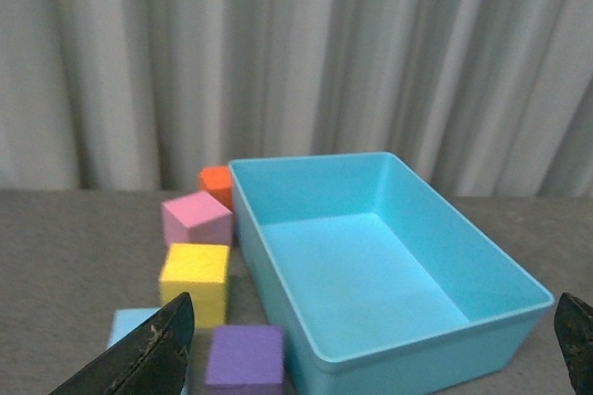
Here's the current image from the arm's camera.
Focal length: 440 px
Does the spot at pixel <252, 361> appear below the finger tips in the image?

yes

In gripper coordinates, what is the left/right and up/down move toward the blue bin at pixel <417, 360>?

right 61 mm / down 206 mm

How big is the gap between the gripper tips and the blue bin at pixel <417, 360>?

268 mm

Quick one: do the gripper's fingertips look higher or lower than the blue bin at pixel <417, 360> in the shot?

higher

